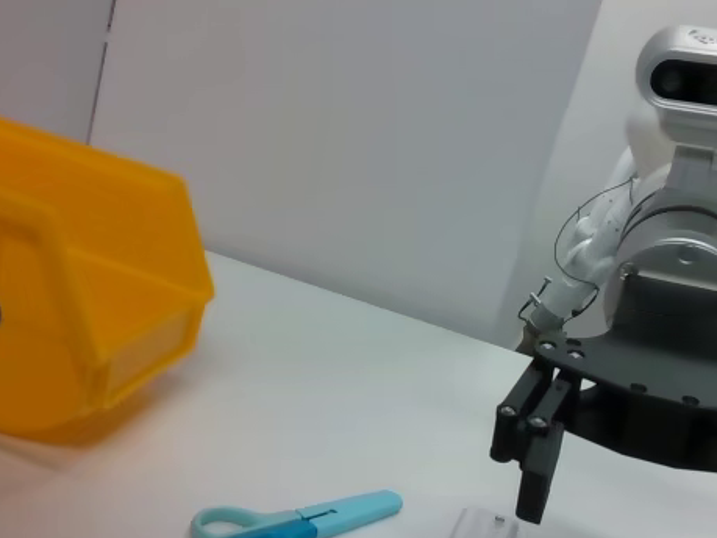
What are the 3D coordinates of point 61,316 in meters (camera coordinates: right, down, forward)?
(-0.133, 0.021, 0.427)

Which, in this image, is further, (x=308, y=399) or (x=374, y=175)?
(x=374, y=175)

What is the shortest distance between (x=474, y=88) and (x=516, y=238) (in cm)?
13.1

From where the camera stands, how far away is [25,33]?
2.337ft

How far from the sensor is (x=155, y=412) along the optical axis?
52.1 centimetres

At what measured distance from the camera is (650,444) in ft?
1.20

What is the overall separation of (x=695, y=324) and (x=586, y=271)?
5.099ft

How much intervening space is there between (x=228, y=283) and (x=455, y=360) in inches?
7.55

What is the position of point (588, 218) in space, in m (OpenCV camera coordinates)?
(0.478, -0.106, 1.990)

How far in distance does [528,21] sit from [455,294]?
0.23 meters

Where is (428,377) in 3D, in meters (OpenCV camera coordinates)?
(0.050, 0.078, 0.679)

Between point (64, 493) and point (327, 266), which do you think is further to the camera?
point (327, 266)

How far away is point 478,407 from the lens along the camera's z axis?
25.61 inches

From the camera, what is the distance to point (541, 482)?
13.78 inches

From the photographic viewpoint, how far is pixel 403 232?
0.82 metres

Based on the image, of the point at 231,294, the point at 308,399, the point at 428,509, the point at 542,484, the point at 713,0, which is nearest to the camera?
the point at 542,484

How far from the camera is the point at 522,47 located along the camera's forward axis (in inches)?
30.62

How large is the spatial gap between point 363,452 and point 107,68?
461 millimetres

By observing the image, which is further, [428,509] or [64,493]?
[428,509]

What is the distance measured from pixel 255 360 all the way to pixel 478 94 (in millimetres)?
311

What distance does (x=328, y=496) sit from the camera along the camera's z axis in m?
0.48

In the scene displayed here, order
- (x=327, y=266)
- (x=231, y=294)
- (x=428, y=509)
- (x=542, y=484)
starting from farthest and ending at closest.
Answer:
(x=327, y=266) → (x=231, y=294) → (x=428, y=509) → (x=542, y=484)

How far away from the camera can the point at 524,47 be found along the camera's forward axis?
77.8 cm
